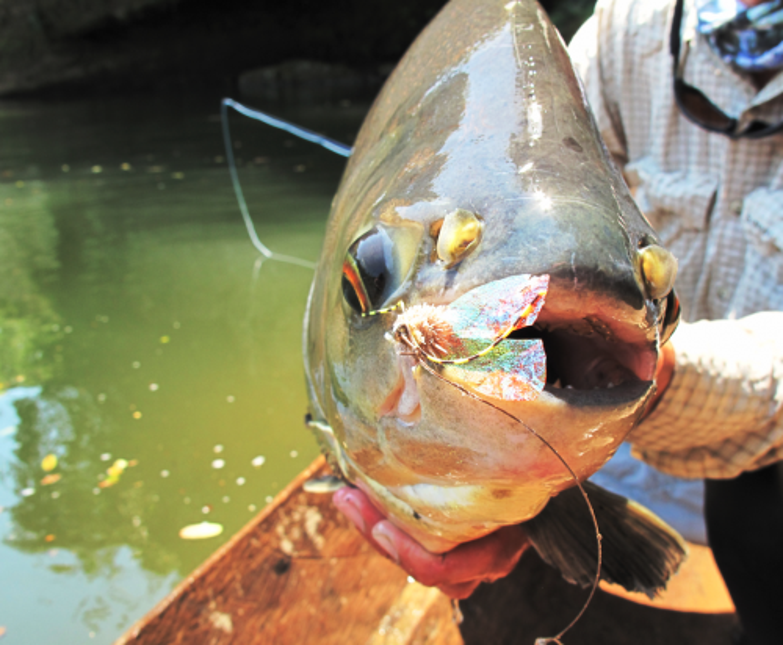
Input: Say the depth of the colorful fly lure.
Output: 23.4 centimetres.
Input: Give the depth of the spot at pixel [389, 398] relative to the camera.
Output: 27.0 centimetres.
Input: How far from the camera would you say the spot at pixel [481, 158] is?
Output: 26.3 centimetres.
Input: From the camera's point of view, is the spot at pixel [556, 201] more than 30 centimetres away? Write 1 for yes and 0 for no.
Output: 0
